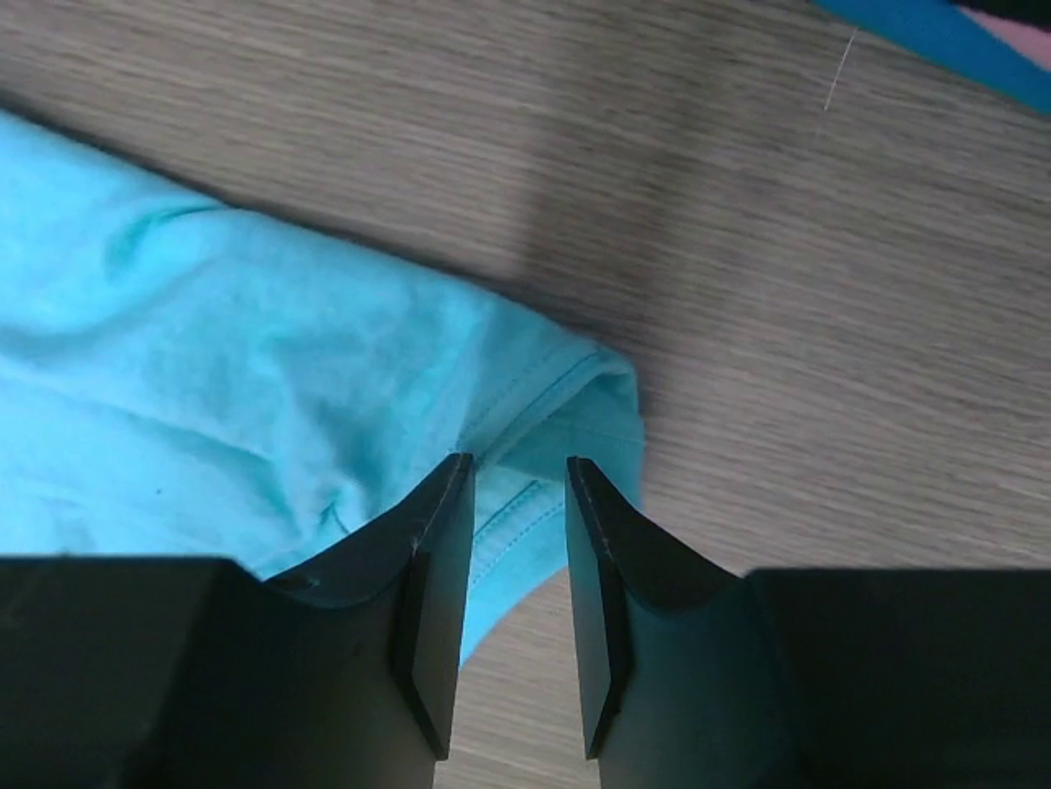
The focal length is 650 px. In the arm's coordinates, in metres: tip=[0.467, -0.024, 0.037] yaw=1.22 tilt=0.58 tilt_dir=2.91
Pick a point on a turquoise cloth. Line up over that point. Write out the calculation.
Turquoise cloth: pixel (232, 382)
Going straight down, the gripper lands at: (519, 456)
Error right in the picture: about -0.070 m
Error up in the picture: about 0.017 m
Picture right, in the arm's axes = (cos(yaw), sin(yaw)) = (cos(1.22), sin(1.22)) = (0.344, 0.939)
Picture up, in the arm's axes = (-sin(yaw), cos(yaw)) = (-0.939, 0.344)
Move = error right * picture right + error up * picture up = -0.070 * (0.344, 0.939) + 0.017 * (-0.939, 0.344) = (-0.040, -0.060) m
Goal = tip + move = (0.467, -0.024) + (-0.040, -0.060) = (0.427, -0.084) m
Length of the move = sqrt((-0.040)^2 + (-0.060)^2) = 0.072 m
Lined up before the move (within 0.02 m)? 0.072 >= 0.02, so no
